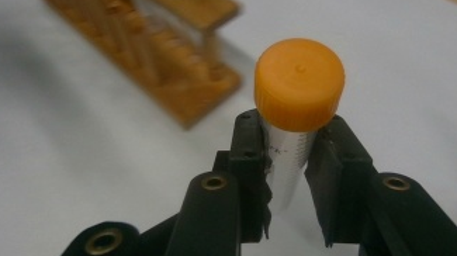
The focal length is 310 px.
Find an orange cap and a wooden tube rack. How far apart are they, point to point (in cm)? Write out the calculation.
Orange cap: at (300, 71), depth: about 5.6 cm
Wooden tube rack: at (175, 66), depth: about 26.7 cm
Offset across the image: about 8.7 cm
Depth offset = 26.7 - 5.6 = 21.1 cm
Straight-line distance = sqrt(offset across the image^2 + depth offset^2) = sqrt(8.7^2 + 21.1^2) = 22.8 cm
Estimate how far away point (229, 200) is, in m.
0.064
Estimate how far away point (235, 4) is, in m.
0.205
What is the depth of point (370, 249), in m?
0.074
